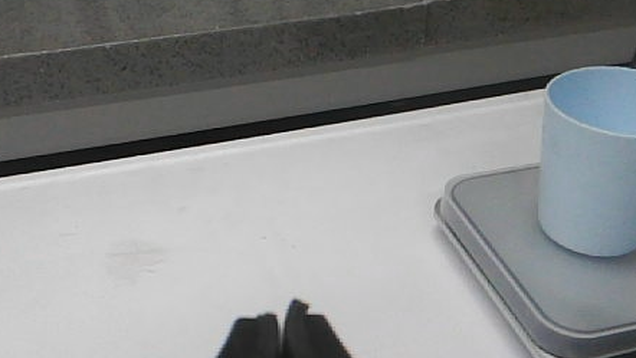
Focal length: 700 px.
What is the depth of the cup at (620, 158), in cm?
38.2
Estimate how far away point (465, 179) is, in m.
0.46
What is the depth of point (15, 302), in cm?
43.0
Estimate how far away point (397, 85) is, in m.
0.61
